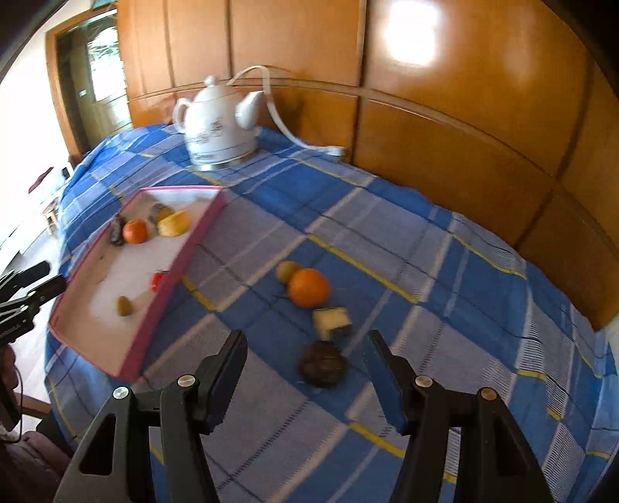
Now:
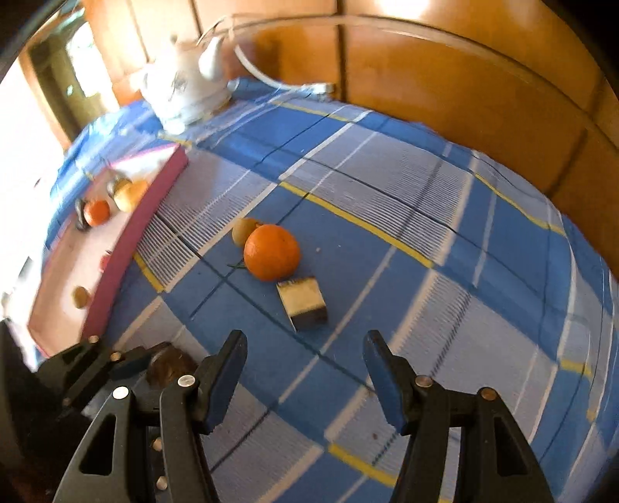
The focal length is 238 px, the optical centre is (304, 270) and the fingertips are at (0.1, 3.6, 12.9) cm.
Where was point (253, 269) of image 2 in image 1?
[296, 299]
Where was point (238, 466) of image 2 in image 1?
[283, 444]
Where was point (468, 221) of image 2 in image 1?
[444, 271]
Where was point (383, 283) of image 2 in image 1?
[383, 314]
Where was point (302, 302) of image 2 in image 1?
[334, 324]
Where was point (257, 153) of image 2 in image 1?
[286, 206]
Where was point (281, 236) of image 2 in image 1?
[319, 277]
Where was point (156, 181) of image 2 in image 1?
[204, 217]
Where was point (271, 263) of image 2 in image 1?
[312, 296]
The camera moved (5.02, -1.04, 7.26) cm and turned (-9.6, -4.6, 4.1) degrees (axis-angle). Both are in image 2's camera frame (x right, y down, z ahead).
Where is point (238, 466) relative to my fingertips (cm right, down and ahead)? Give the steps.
Same point in image 1: (283, 444)
Lens distortion: too large to triangulate
Depth by eye ≈ 11.6 cm
Right of the camera ≈ -4.5 cm
Down from the camera ≈ 13.4 cm
Offset = (right, down, depth) - fingertips = (-4.5, 13.4, 11.6) - (0.1, 3.6, 12.9) = (-4.6, 9.8, -1.3) cm
If I closed now, would that point be between the fingertips? no
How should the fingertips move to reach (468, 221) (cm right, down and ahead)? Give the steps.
Same point in image 1: (444, 271)
Lens distortion: too large to triangulate
Depth by eye ≈ 19.2 cm
Right of the camera ≈ 16.3 cm
Down from the camera ≈ -4.8 cm
Offset = (right, down, depth) - fingertips = (16.3, -4.8, 19.2) - (0.1, 3.6, 12.9) = (16.2, -8.4, 6.3) cm
If I closed now, would that point be between the fingertips? no
